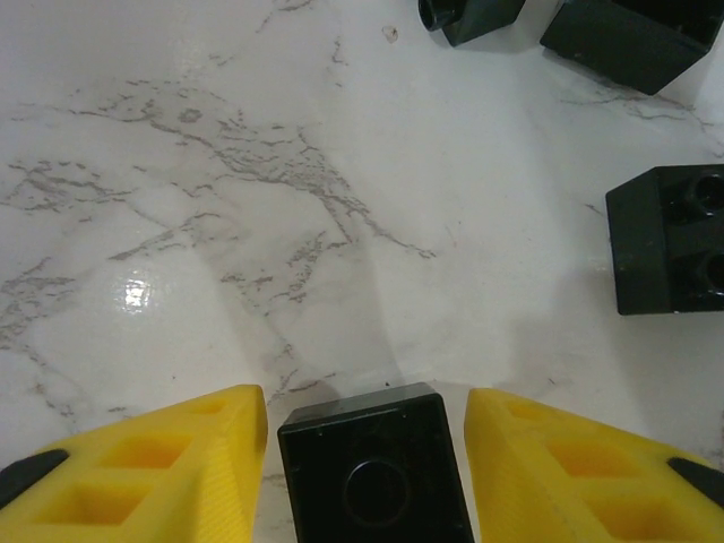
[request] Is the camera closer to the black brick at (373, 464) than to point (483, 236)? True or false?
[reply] true
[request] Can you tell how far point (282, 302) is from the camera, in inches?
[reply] The camera is 4.3 in from point (282, 302).
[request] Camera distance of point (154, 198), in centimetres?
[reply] Around 11.1 cm.
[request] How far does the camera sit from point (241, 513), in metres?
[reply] I'd estimate 0.080 m.
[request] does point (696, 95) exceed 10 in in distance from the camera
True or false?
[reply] false
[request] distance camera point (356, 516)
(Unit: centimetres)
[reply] That's 8.0 cm.
